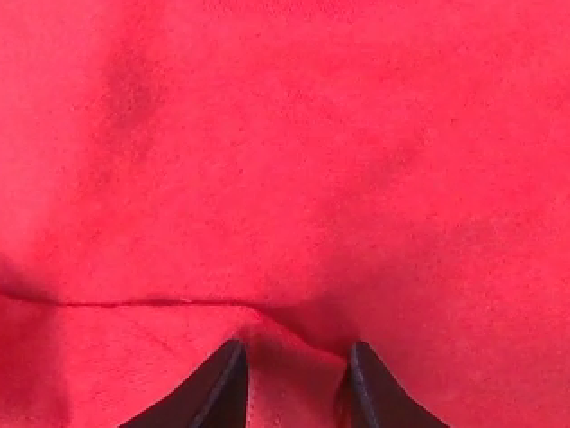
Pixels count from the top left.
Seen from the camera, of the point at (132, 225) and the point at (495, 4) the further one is the point at (132, 225).
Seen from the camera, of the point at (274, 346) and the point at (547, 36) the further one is the point at (274, 346).
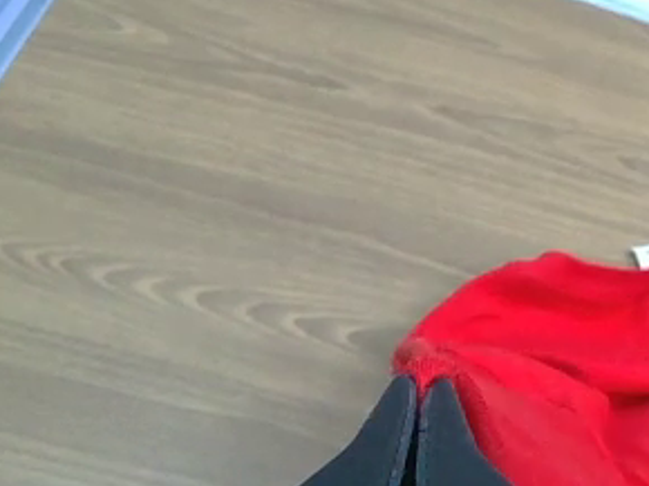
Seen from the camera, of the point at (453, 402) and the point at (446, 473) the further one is the point at (453, 402).
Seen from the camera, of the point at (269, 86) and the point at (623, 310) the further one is the point at (269, 86).
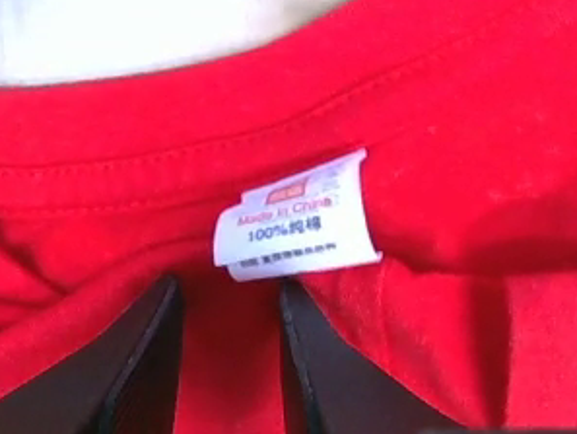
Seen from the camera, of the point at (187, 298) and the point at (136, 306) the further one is the point at (187, 298).
